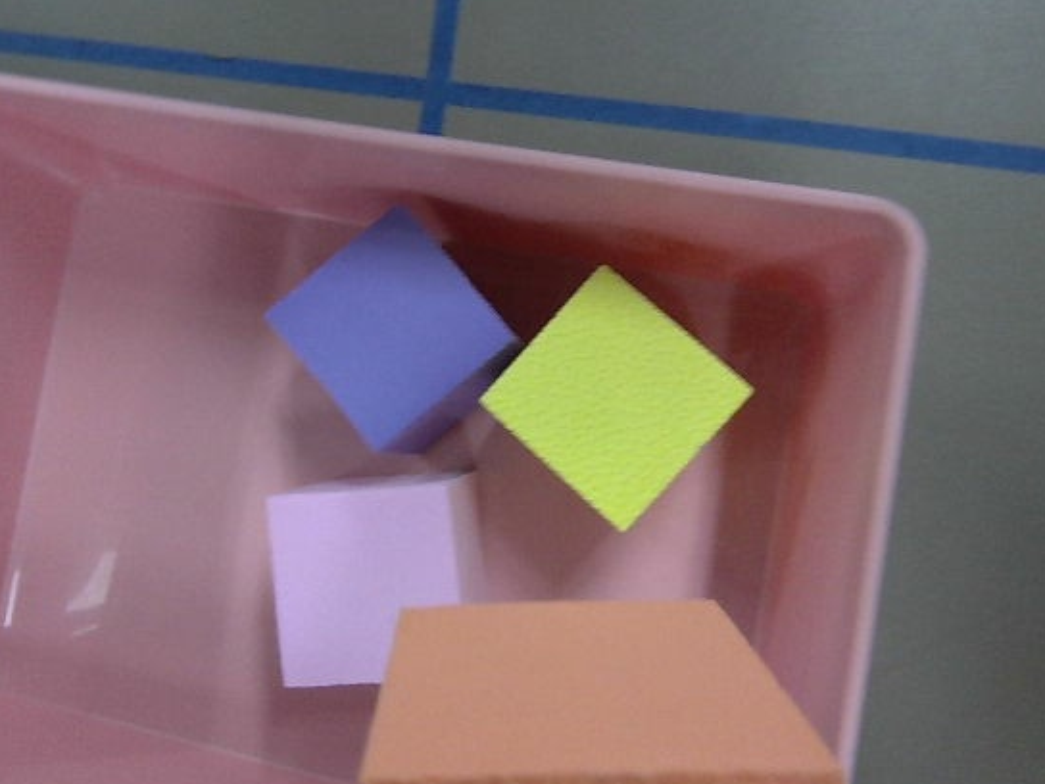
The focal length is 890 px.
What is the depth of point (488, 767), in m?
0.11
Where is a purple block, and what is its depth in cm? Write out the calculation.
Pixel: (390, 325)
Opposite edges: (329, 393), (467, 280)
Span in the image = sqrt((467 - 329)^2 + (393 - 280)^2) = 178 px
Real span: about 6.0 cm
Depth = focal length * real span / span in the image = 890 * 6.0 / 178 = 30.0 cm
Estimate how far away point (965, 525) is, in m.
0.32
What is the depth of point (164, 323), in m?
0.37
